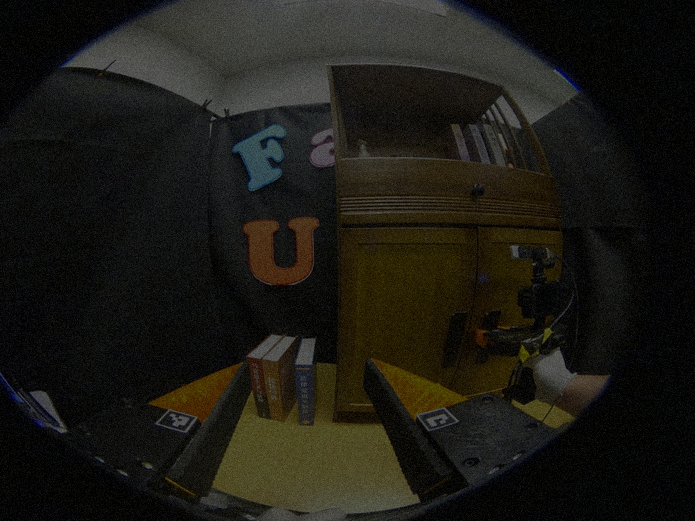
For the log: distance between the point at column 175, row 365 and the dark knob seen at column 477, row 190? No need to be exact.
approx. 104 cm
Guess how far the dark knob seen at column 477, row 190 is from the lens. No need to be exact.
approx. 38 cm
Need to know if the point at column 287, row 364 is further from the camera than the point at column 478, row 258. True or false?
true
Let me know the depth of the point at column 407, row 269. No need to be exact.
approx. 42 cm
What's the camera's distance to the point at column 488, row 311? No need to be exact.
approx. 42 cm
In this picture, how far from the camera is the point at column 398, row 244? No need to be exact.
approx. 42 cm
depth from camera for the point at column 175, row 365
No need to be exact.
approx. 57 cm
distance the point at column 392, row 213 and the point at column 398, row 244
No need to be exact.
approx. 6 cm
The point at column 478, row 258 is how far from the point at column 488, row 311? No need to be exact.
approx. 13 cm
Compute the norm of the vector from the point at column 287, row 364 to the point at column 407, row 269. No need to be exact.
approx. 37 cm
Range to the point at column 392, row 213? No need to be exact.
approx. 41 cm
